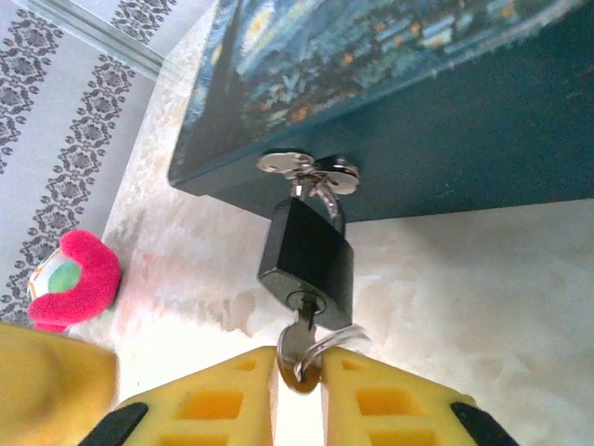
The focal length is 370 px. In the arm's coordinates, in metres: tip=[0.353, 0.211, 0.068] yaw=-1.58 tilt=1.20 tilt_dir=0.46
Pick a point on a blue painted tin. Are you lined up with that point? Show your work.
Blue painted tin: at (446, 140)
Where the gripper would land, going straight down: (426, 383)
Gap right in the image: about 0.048 m
Gap up in the image: about 0.046 m
Image right, in the arm's axes = (cos(yaw), sin(yaw)) = (cos(-1.58), sin(-1.58)) = (-0.009, -1.000)
Image up, in the arm's axes = (-sin(yaw), cos(yaw)) = (1.000, -0.009)
Move = gap right * image right + gap up * image up = 0.048 * (-0.009, -1.000) + 0.046 * (1.000, -0.009) = (0.046, -0.048) m
Target = tip + move = (0.353, 0.211) + (0.046, -0.048) = (0.399, 0.163) m
Distance to move = sqrt(0.046^2 + (-0.048)^2) = 0.066 m
Lined up (within 0.02 m)? 0.066 >= 0.02, so no
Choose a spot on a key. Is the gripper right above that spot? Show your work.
Key: at (302, 323)
Where the gripper would land, going straight down: (426, 383)
Gap right in the image: about 0.006 m (measured parallel to the ground, though from here the point appears left of the landing spot)
Gap up in the image: about 0.009 m
Image right, in the arm's axes = (cos(yaw), sin(yaw)) = (cos(-1.58), sin(-1.58)) = (-0.009, -1.000)
Image up, in the arm's axes = (-sin(yaw), cos(yaw)) = (1.000, -0.009)
Move = gap right * image right + gap up * image up = 0.006 * (-0.009, -1.000) + 0.009 * (1.000, -0.009) = (0.009, -0.006) m
Target = tip + move = (0.353, 0.211) + (0.009, -0.006) = (0.362, 0.205) m
Distance to move = sqrt(0.009^2 + (-0.006)^2) = 0.011 m
Lined up (within 0.02 m)? 0.011 < 0.02, so yes
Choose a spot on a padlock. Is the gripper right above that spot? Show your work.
Padlock: at (306, 261)
Where the gripper would land, going straight down: (426, 383)
Gap right in the image: about 0.011 m (measured parallel to the ground, though from here the point appears left of the landing spot)
Gap up in the image: about 0.023 m
Image right, in the arm's axes = (cos(yaw), sin(yaw)) = (cos(-1.58), sin(-1.58)) = (-0.009, -1.000)
Image up, in the arm's axes = (-sin(yaw), cos(yaw)) = (1.000, -0.009)
Move = gap right * image right + gap up * image up = 0.011 * (-0.009, -1.000) + 0.023 * (1.000, -0.009) = (0.023, -0.011) m
Target = tip + move = (0.353, 0.211) + (0.023, -0.011) = (0.376, 0.200) m
Distance to move = sqrt(0.023^2 + (-0.011)^2) = 0.025 m
Lined up (within 0.02 m)? 0.025 >= 0.02, so no
